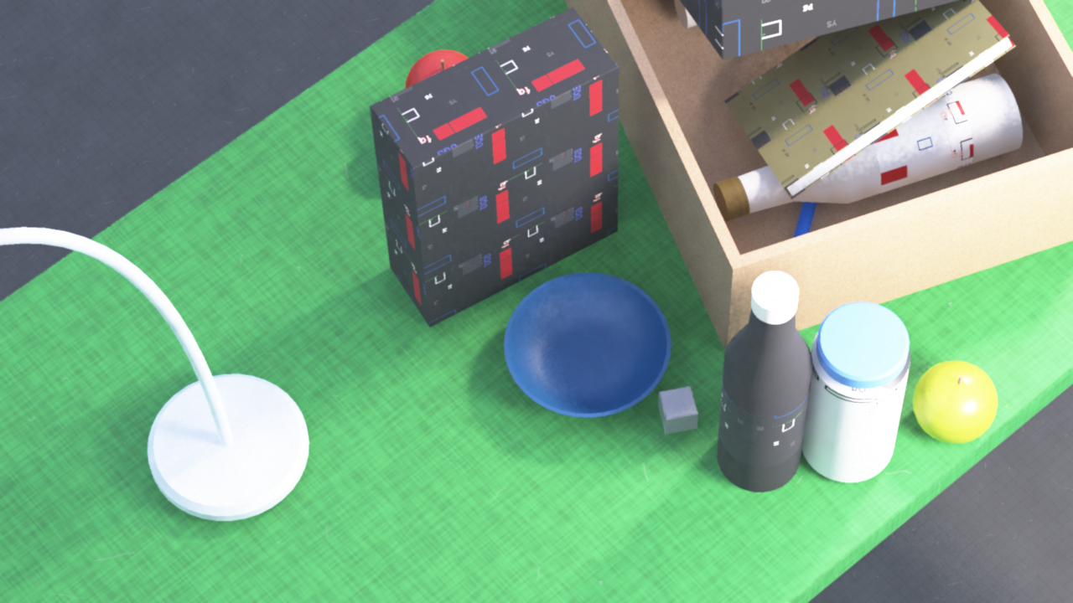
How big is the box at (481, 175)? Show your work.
Physical size: about 19.1 cm
Edge pixels: (385, 223), (617, 110)
Apparent size = sqrt((617 - 385)^2 + (223 - 110)^2) = 258 px
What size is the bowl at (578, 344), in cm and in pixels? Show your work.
Physical size: about 12.0 cm
Edge pixels: (505, 339), (669, 351)
Apparent size = sqrt((669 - 505)^2 + (351 - 339)^2) = 164 px
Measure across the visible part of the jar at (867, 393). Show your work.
Physical size: about 6.3 cm
Edge pixels: (810, 387), (903, 397)
Apparent size = sqrt((903 - 810)^2 + (397 - 387)^2) = 94 px
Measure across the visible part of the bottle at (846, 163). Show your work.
Physical size: about 23.7 cm
Edge pixels: (717, 206), (1017, 107)
Apparent size = sqrt((1017 - 717)^2 + (206 - 107)^2) = 316 px
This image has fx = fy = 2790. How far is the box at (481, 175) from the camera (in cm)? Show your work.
Depth = focal length * physical size / apparent size = 2790 * 19.1 / 258 = 206.5 cm
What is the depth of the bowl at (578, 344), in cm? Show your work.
Depth = focal length * physical size / apparent size = 2790 * 12.0 / 164 = 204.1 cm
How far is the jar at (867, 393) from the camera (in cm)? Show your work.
Depth = focal length * physical size / apparent size = 2790 * 6.3 / 94 = 187.0 cm
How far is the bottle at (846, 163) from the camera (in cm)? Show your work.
Depth = focal length * physical size / apparent size = 2790 * 23.7 / 316 = 209.2 cm
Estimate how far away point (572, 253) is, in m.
2.090
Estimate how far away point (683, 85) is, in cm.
216.5
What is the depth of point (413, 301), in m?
2.069
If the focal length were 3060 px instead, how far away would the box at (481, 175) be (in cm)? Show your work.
Depth = focal length * physical size / apparent size = 3060 * 19.1 / 258 = 226.5 cm
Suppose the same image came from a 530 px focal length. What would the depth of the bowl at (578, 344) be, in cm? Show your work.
Depth = focal length * physical size / apparent size = 530 * 12.0 / 164 = 38.8 cm
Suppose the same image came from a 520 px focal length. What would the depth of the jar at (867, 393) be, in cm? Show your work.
Depth = focal length * physical size / apparent size = 520 * 6.3 / 94 = 34.9 cm
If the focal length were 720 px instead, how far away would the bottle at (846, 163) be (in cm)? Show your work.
Depth = focal length * physical size / apparent size = 720 * 23.7 / 316 = 54.0 cm
